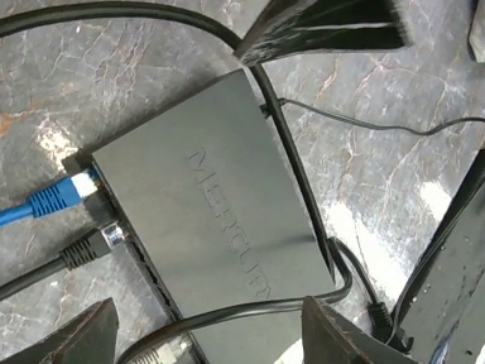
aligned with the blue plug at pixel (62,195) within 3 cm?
no
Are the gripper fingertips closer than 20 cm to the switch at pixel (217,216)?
yes
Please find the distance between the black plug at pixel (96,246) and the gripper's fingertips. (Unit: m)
0.110 m
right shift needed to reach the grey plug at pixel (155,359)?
no
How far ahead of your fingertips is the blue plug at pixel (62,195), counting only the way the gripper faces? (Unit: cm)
8.5 cm
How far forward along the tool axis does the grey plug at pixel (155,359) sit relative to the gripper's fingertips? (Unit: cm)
4.4 cm
